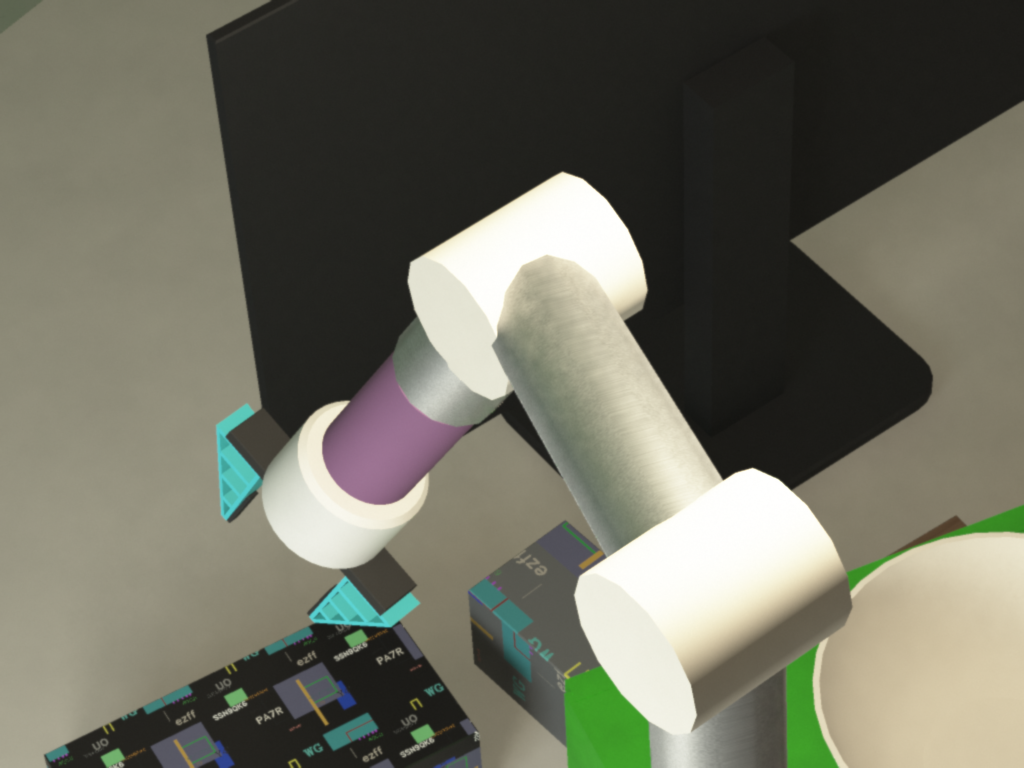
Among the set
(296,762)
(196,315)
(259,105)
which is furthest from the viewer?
(196,315)

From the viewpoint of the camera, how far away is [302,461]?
137.7 cm

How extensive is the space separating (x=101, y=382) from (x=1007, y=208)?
0.567 metres

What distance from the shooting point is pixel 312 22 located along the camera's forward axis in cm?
157.6

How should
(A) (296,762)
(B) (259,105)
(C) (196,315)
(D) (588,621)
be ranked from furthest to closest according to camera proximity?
1. (C) (196,315)
2. (A) (296,762)
3. (B) (259,105)
4. (D) (588,621)

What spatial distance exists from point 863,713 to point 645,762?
0.107 meters

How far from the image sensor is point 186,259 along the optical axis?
210.1 centimetres

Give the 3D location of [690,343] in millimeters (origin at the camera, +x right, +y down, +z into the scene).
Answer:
(102, -23, 1938)

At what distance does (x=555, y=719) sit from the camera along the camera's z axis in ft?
6.043

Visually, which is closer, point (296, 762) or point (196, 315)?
point (296, 762)

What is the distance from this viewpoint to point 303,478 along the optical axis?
1375 millimetres

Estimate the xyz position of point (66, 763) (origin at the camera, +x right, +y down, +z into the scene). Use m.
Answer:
(-0.234, 0.199, 1.779)

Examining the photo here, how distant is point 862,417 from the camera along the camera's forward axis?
1983mm

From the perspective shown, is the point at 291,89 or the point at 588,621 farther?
the point at 291,89

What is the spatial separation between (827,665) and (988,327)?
494 mm

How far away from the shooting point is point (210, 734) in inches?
70.37

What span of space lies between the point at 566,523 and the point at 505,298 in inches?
25.03

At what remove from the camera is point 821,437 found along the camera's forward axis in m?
1.975

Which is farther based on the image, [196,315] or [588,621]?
[196,315]

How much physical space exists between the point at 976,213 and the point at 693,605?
1069mm

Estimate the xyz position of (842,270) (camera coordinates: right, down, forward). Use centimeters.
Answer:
(20.2, -6.9, 207.2)

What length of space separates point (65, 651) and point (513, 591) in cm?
26.5

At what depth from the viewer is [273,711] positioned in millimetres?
1795
